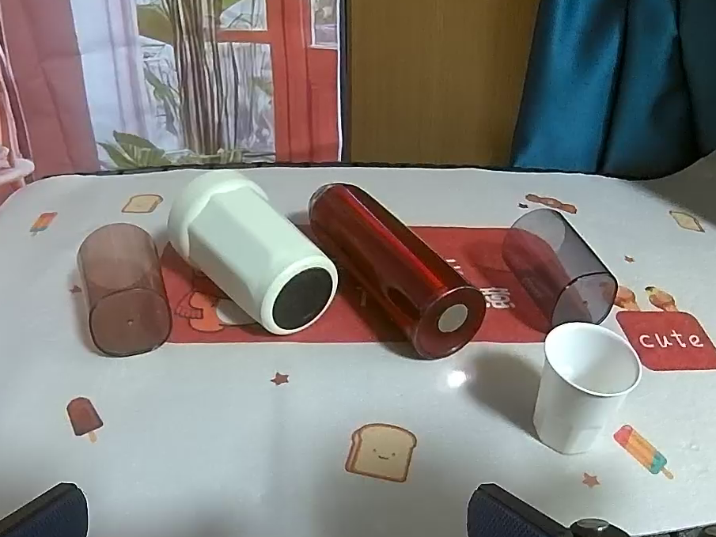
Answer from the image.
[request] The brown translucent cup near (129, 315) should sit in the middle of the final image. Adding canvas is not allowed, only trimming: which side, left or right?
[reply] right
[request] Keeping the red metallic cup near (428, 300) visible while masking the white cup near (591, 372), from which side of the image should a card slide in: left or right?
[reply] right
[request] Does a rightward nudge carry the white cup near (591, 372) away from the centre or toward the centre of the image?
[reply] away from the centre
[request] To stop the red metallic cup near (428, 300) from being pushed sideways into the brown translucent cup near (129, 315), which side of the red metallic cup near (428, 300) should a stopper go on, right or left, as the camera sees it?
[reply] left
